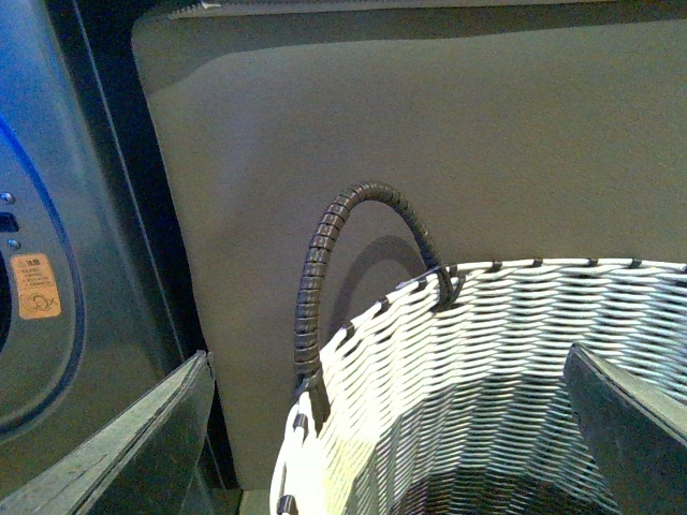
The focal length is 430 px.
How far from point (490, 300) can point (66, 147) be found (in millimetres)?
313

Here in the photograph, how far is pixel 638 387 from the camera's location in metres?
0.083

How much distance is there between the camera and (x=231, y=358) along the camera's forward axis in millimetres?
389

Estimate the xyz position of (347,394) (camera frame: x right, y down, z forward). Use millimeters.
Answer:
(2, 77, 250)

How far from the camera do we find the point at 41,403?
0.399 meters

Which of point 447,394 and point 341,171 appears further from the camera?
point 447,394

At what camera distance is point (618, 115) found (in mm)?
275

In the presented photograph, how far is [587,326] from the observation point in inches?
13.51

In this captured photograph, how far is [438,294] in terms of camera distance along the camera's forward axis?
0.298 meters

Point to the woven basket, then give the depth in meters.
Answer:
(430,364), 0.330 meters

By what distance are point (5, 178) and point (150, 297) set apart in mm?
128

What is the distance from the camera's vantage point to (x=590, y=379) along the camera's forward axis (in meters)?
0.087

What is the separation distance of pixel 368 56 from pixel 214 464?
0.433m

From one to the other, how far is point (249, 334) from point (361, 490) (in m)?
0.156

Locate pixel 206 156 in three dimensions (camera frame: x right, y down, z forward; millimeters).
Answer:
(-96, -75, 299)

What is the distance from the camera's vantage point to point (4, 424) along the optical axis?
41.2cm

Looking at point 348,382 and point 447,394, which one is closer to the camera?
point 348,382

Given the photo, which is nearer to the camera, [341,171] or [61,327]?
[341,171]
